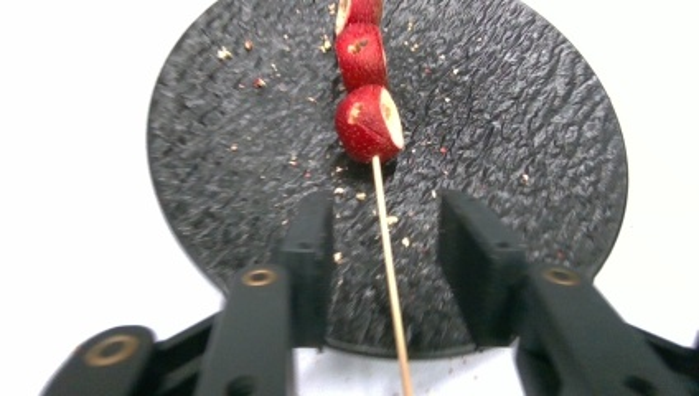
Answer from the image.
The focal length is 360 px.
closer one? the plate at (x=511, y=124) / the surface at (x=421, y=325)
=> It looks like the surface at (x=421, y=325) is nearer.
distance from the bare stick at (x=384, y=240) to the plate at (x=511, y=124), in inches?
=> It's about 3.6 in.
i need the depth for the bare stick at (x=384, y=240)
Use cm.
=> I'd say 13.8 cm.
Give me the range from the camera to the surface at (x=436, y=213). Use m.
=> Looks like 0.151 m.
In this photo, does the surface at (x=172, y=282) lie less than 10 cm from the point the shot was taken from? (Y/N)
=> N.
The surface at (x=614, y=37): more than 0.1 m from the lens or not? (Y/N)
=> Y.
